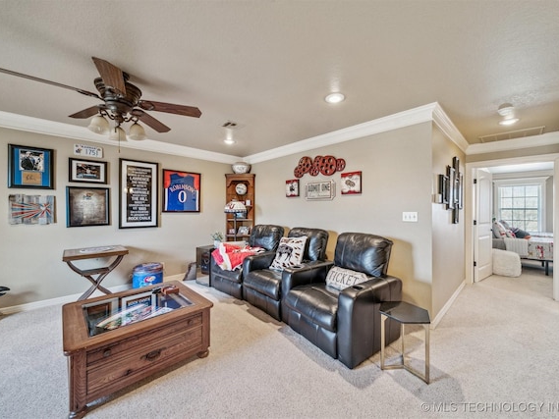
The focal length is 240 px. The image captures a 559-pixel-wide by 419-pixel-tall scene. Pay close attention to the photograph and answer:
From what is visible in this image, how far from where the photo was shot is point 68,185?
337 centimetres

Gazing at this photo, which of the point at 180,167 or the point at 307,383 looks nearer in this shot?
the point at 307,383

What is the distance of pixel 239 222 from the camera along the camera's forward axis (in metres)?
5.06

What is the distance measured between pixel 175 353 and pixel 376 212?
2544 mm

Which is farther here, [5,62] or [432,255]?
[432,255]

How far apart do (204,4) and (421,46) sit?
1.39 m

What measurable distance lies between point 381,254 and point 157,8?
2592 millimetres

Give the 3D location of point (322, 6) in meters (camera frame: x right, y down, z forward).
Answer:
(0.24, -1.10, 1.31)

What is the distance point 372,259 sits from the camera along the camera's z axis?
2.48 m

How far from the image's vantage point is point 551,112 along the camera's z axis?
102 inches

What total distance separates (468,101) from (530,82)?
442mm

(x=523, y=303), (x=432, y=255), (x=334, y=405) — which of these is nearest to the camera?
(x=334, y=405)

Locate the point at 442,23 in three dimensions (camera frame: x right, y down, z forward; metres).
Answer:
(0.96, -1.10, 1.39)

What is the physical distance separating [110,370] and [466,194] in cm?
505

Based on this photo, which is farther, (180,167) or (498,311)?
(180,167)

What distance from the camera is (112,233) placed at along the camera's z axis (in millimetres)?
3723

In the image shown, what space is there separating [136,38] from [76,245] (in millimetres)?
3085

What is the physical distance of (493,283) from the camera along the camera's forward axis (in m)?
4.14

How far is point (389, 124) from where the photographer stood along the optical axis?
9.29ft

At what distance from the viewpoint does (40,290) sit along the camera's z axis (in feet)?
10.5

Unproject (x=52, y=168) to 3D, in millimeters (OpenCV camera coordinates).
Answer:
(-2971, -545, 3277)

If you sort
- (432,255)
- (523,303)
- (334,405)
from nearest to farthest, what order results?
1. (334,405)
2. (432,255)
3. (523,303)

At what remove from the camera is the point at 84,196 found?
3.50 meters
